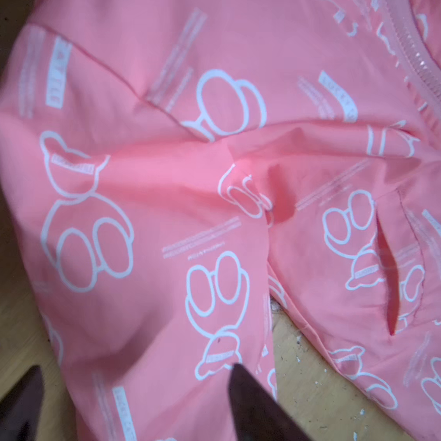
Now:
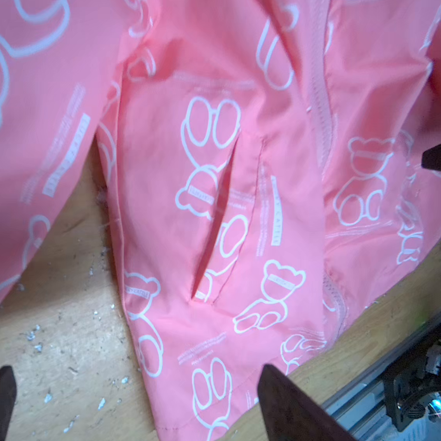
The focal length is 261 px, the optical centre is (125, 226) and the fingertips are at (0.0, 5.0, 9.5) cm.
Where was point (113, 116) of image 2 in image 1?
[266, 265]
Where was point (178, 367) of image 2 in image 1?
[407, 389]
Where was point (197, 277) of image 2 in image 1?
[391, 321]
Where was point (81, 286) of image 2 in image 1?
[296, 373]
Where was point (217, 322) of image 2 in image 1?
[420, 333]
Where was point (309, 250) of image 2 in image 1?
out of view
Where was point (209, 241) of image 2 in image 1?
[390, 295]
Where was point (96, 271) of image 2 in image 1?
[301, 356]
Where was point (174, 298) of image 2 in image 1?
[379, 347]
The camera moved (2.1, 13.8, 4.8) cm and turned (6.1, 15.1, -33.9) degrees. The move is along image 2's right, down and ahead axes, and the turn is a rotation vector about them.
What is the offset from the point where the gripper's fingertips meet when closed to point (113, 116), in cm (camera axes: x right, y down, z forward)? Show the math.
Match in image 1: (266, 265)
Lens distortion: small
Without the rotation = (266, 265) rotated by (-6.1, -15.1, 33.9) degrees = (144, 338)
Disparity in y = 338 - 116 = 222 px
Pixels from centre = 338 - 226 = 112 px
Depth = (focal length * move down - pixels from centre * move ahead) / disparity = (261 * 13.8 - 112 * 4.8) / 222 = (3601.8 - 537.6) / 222 = 3064.2 / 222 = 13.8 cm
Right of the camera ≈ -0.6 cm
Down from the camera ≈ -5.5 cm
From the fingertips = (right, down, depth) - fingertips = (-0.6, -5.5, 13.8) - (0.0, 5.0, 9.5) = (-0.6, -10.5, 4.3) cm
Between the fingers? no
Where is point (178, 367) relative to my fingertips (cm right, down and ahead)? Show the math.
Match in image 1: (407, 389)
Lens distortion: small
Without the rotation = (407, 389) rotated by (-6.1, -15.1, 33.9) degrees = (186, 502)
Disparity in y = 502 - 367 = 135 px
Pixels from centre = 502 - 226 = 276 px
Depth = (focal length * move down - pixels from centre * move ahead) / disparity = (261 * 13.8 - 276 * 4.8) / 135 = (3601.8 - 1324.8) / 135 = 2277 / 135 = 16.9 cm
Right of the camera ≈ 3.4 cm
Down from the camera ≈ 8.5 cm
From the fingertips = (right, down, depth) - fingertips = (3.4, 8.5, 16.9) - (0.0, 5.0, 9.5) = (3.4, 3.5, 7.4) cm
Between the fingers? no
